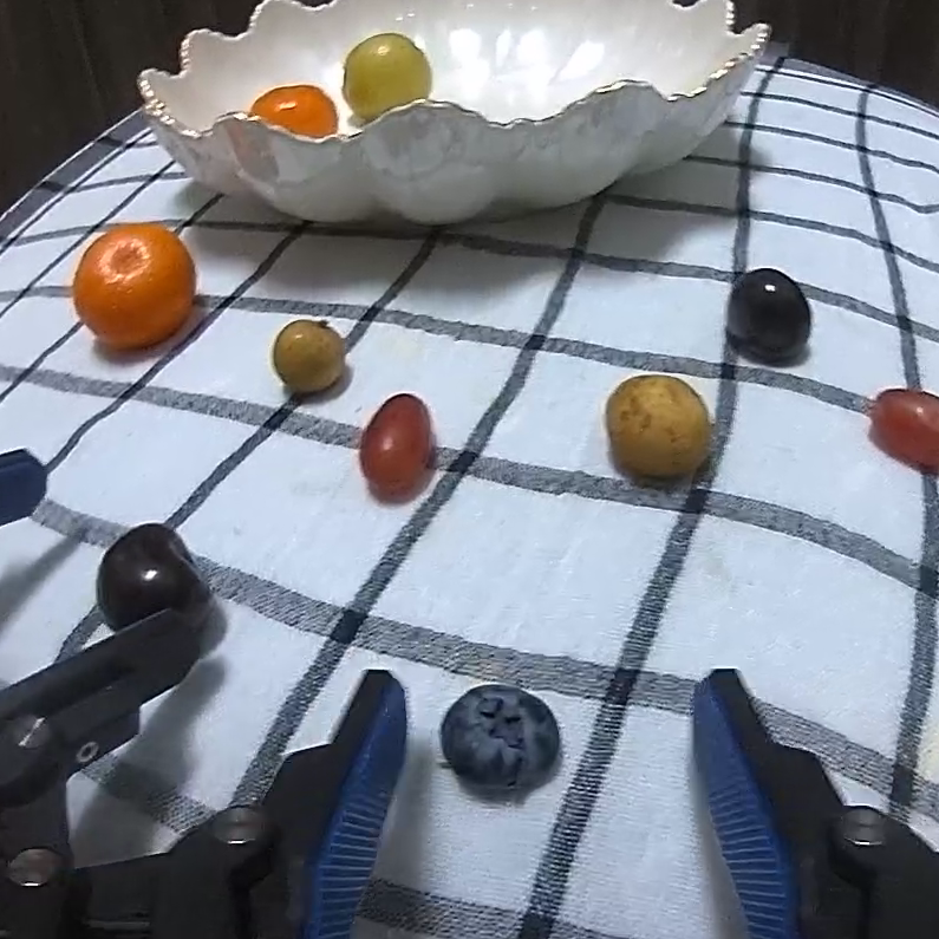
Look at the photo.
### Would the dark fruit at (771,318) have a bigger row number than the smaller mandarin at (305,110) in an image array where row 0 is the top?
Yes.

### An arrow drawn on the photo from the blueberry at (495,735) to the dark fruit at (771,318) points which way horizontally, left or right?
Right.

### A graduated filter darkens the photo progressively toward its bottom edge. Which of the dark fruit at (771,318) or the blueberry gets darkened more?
The blueberry.

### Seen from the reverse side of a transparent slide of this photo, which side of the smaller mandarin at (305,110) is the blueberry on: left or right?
Left.

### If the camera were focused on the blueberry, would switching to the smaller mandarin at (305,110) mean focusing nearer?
No.

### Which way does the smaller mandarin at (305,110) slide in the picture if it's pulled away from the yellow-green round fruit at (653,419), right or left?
Left.

